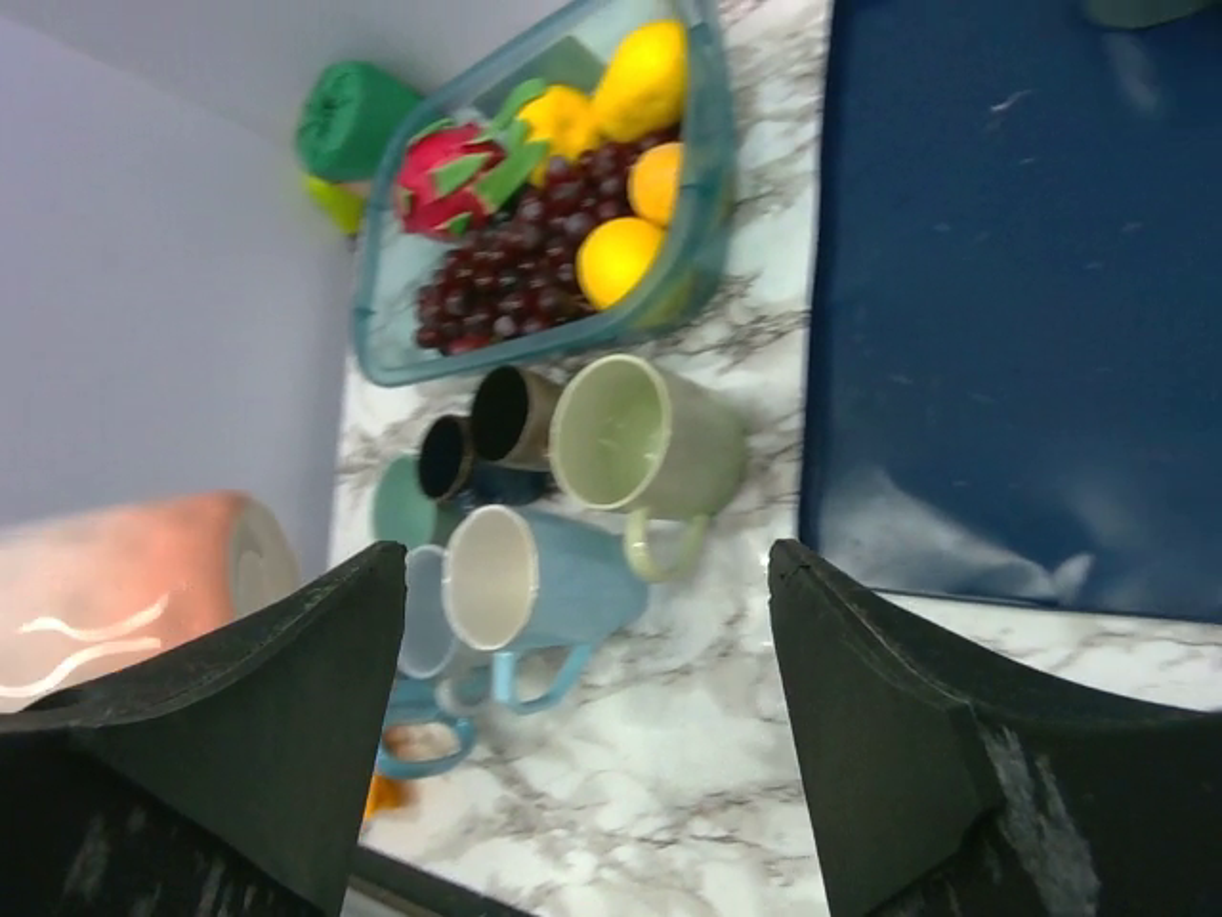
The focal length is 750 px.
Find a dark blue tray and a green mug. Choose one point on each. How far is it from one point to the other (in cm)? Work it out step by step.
Dark blue tray: pixel (1016, 381), depth: about 36.0 cm
Green mug: pixel (669, 438), depth: about 38.9 cm
Difference in the image plane: about 16.8 cm
Depth difference = 38.9 - 36.0 = 2.9 cm
Distance = sqrt(difference in the image plane^2 + depth difference^2) = sqrt(16.8^2 + 2.9^2) = 17.0 cm
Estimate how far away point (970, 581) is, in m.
0.357
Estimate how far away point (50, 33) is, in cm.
67.4
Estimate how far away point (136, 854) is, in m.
0.067
